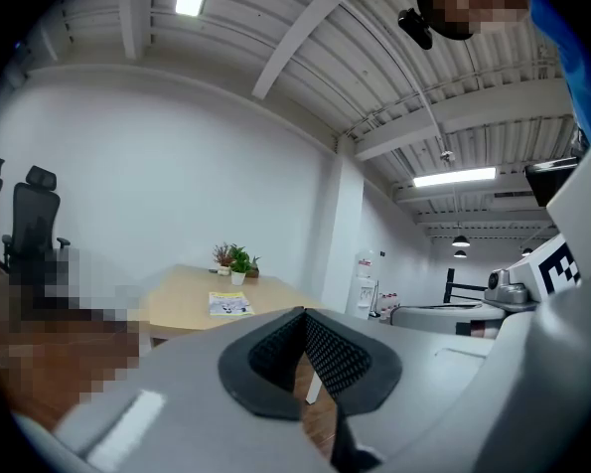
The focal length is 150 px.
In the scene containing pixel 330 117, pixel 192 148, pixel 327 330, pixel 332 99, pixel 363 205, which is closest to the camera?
pixel 327 330

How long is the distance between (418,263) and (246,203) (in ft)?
19.014

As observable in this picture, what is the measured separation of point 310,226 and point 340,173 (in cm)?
89.9

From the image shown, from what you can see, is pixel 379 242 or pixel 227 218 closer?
pixel 227 218

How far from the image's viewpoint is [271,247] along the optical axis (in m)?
1.709

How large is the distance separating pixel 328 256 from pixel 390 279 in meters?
2.592

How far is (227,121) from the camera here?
1396 millimetres

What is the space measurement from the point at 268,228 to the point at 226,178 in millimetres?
702

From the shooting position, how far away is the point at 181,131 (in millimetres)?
1147

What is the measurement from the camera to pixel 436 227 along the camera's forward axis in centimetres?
420.0

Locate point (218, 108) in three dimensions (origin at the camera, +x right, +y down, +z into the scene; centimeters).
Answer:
(-91.2, -147.8, 131.9)

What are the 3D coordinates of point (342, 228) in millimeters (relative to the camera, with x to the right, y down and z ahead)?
(636, -116, 1979)

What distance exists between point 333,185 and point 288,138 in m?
0.907

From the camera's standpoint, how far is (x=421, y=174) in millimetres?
2470

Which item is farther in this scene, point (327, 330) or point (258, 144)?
point (258, 144)

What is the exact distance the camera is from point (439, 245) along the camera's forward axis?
4.281m

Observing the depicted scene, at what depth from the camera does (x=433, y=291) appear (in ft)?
13.374

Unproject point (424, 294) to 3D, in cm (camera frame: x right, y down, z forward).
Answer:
(485.5, 221.3, 433.6)

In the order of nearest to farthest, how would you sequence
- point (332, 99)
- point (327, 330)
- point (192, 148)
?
point (327, 330)
point (192, 148)
point (332, 99)

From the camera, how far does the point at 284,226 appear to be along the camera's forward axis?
1.803 metres

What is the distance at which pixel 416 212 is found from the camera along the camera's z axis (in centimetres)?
418.9

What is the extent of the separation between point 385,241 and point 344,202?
1929mm
